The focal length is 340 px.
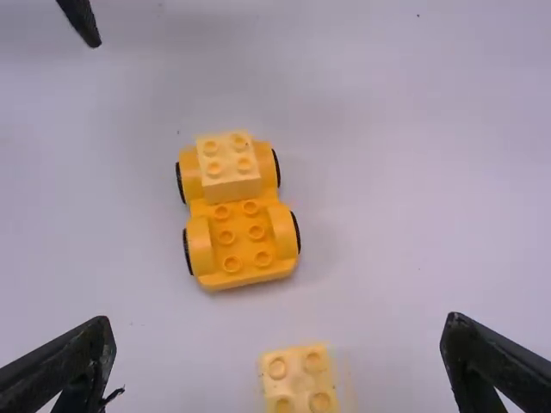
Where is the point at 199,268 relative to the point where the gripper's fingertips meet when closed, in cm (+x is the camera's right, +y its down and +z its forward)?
(-3.9, -0.6, 7.3)

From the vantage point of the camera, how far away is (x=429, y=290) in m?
0.192

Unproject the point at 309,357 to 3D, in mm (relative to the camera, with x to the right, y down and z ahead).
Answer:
(15, 67, 153)

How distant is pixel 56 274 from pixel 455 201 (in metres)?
0.251

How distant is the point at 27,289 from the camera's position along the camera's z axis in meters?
0.182

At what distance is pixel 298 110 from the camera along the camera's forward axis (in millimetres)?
268

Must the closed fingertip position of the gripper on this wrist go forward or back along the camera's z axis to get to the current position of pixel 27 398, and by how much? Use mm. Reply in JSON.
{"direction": "back", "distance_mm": 31}

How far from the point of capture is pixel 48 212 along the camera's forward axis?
8.23 inches

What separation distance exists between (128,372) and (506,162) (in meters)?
0.282

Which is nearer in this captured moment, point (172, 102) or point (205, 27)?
point (172, 102)

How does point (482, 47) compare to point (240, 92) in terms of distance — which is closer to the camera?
point (240, 92)

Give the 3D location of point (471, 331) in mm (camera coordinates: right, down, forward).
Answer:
(47, 29, 81)

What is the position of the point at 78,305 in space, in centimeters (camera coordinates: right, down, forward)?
(-10.6, 5.1, 17.9)

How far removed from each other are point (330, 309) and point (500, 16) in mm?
382

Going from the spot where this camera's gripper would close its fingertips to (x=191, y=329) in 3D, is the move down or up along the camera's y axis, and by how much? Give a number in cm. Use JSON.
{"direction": "down", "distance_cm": 2.7}

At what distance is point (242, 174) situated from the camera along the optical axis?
7.24 inches

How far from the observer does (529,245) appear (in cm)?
21.1

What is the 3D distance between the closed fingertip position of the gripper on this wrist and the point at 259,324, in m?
0.088

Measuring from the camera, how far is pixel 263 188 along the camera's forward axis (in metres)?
0.201

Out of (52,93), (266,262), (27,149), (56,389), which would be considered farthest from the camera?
(52,93)

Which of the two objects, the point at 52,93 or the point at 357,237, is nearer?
the point at 357,237

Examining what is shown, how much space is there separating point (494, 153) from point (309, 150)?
14.1 cm

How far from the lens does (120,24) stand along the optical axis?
1.057 ft

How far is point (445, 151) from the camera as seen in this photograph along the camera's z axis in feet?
0.824

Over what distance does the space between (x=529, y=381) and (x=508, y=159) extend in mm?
236

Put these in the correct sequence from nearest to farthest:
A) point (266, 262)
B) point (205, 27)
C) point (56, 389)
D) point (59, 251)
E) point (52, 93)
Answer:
point (56, 389) → point (266, 262) → point (59, 251) → point (52, 93) → point (205, 27)

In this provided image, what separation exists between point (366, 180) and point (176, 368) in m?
0.164
